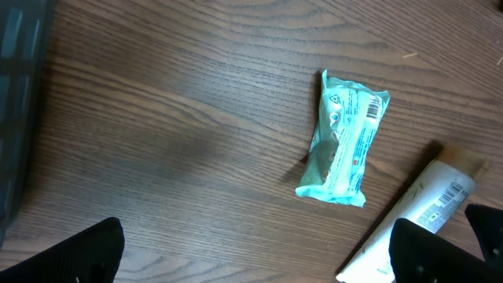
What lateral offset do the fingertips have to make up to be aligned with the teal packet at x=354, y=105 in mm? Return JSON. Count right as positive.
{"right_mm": 96}
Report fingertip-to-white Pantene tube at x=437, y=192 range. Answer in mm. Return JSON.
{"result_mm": 282}
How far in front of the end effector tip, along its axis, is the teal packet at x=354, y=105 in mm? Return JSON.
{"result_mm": 161}
